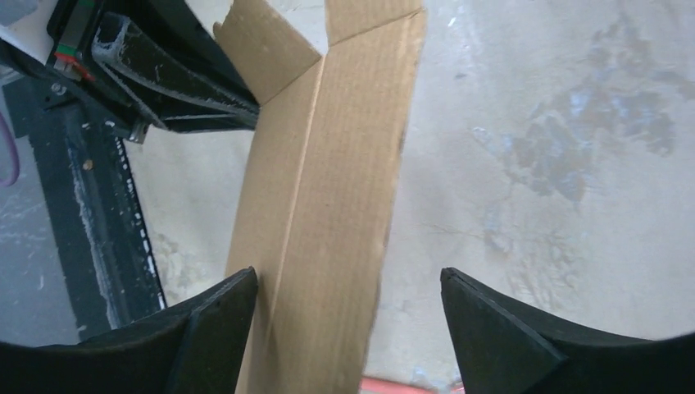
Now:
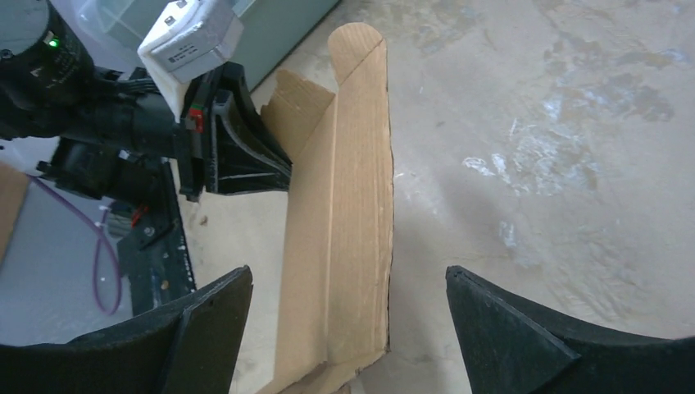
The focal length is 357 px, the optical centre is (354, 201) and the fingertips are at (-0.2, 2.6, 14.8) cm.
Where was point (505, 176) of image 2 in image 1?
[506, 161]
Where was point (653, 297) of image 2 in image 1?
[581, 300]
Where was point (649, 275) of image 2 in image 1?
[586, 283]
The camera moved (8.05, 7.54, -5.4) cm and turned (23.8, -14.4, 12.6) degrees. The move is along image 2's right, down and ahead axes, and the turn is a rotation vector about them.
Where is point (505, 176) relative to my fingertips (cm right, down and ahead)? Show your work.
In image 1: (506, 161)
Lens distortion: small
Without the rotation = (506, 161) rotated by (-23.8, 14.4, -12.6) degrees = (635, 267)
Shift in x = 635 − 505 = 130 px
Pixels from centre = 635 − 354 = 281 px
Depth = (focal length × move right − pixels from centre × move ahead) ÷ shift = (357 × 8.05 − 281 × (-5.4)) ÷ 130 = (2873.85 − (-1517.4)) ÷ 130 = 4391.25 ÷ 130 = 33.8 cm
Right of the camera = (x − centre x) × depth ÷ focal length = (505 − 354) × 33.8 ÷ 357 = 14.3 cm
Down from the camera = (y − centre y) × depth ÷ focal length = (176 − 201) × 33.8 ÷ 357 = -2.4 cm
From the fingertips = (right, down, depth) − fingertips = (14.3, -2.4, 33.8) − (-0.2, 2.6, 14.8) = (14.5, -5.0, 19.0) cm
Would closing now pinch that exact spot? no
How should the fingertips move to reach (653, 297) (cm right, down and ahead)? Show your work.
In image 1: (581, 300)
Lens distortion: small
Without the rotation = (581, 300) rotated by (-23.8, 14.4, -12.6) degrees = (870, 451)
Shift in x = 870 − 653 = 217 px
Pixels from centre = 870 − 354 = 516 px
Depth = (focal length × move right − pixels from centre × move ahead) ÷ shift = (357 × 8.05 − 516 × (-5.4)) ÷ 217 = (2873.85 − (-2786.4)) ÷ 217 = 5660.25 ÷ 217 = 26.1 cm
Right of the camera ≈ 22.2 cm
Down from the camera ≈ 7.1 cm
From the fingertips = (right, down, depth) − fingertips = (22.2, 7.1, 26.1) − (-0.2, 2.6, 14.8) = (22.4, 4.5, 11.3) cm
Would closing now pinch that exact spot? no
